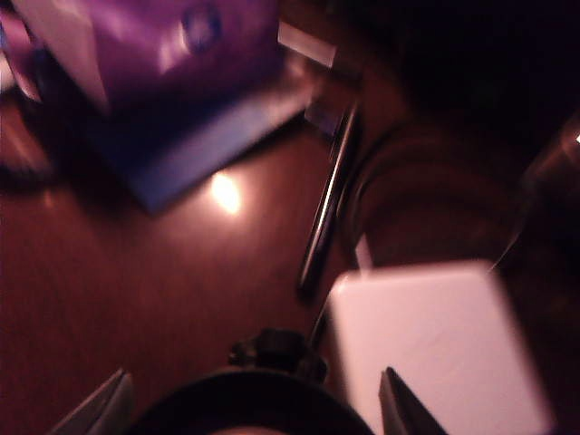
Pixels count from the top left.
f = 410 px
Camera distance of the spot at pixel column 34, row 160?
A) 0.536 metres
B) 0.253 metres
B)
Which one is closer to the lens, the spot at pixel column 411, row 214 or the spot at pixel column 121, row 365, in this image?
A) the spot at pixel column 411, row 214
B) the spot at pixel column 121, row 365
B)
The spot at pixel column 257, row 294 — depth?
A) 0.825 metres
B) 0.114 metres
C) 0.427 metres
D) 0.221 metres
D)
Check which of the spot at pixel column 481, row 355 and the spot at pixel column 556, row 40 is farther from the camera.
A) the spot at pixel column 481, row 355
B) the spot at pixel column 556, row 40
B)
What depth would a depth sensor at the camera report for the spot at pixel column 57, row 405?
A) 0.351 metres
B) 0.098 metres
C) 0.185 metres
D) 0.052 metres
C)
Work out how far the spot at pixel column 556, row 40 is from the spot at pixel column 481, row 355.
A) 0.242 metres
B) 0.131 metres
A)
